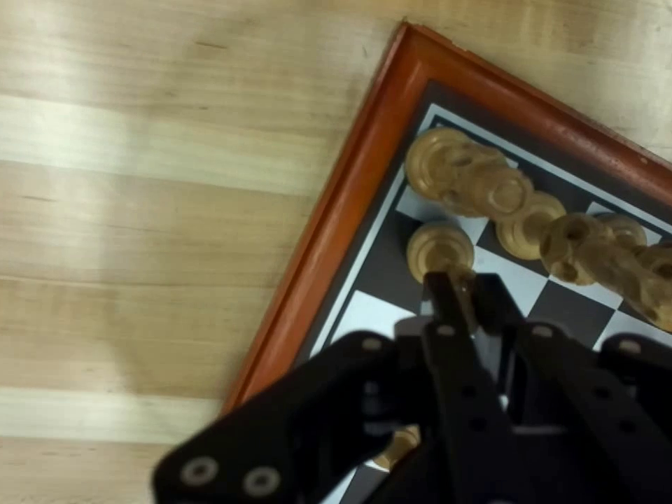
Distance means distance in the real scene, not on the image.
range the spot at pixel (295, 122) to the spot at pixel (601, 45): 14.1 cm
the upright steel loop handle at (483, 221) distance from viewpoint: No upright steel loop handle visible
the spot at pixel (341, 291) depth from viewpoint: 22.4 cm
